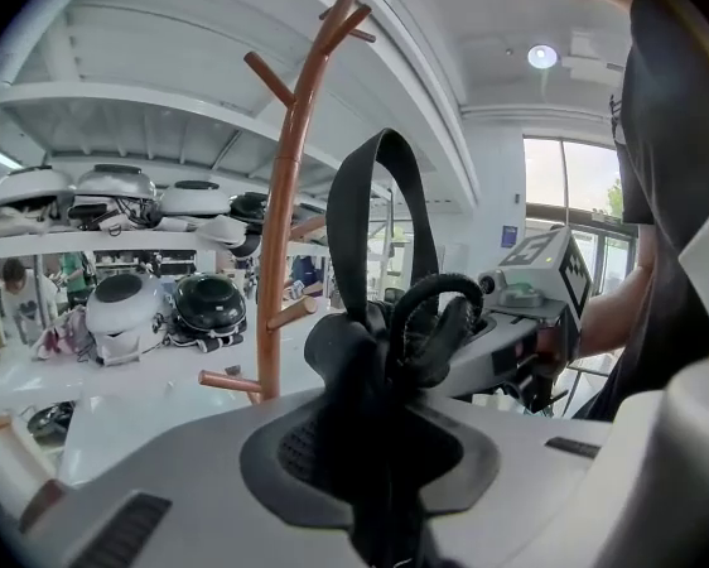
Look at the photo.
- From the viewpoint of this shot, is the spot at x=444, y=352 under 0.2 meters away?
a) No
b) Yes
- b
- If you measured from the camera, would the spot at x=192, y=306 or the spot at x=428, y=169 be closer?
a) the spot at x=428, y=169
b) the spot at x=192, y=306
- b
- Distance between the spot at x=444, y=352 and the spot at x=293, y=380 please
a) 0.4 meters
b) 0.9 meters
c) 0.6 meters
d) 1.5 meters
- d
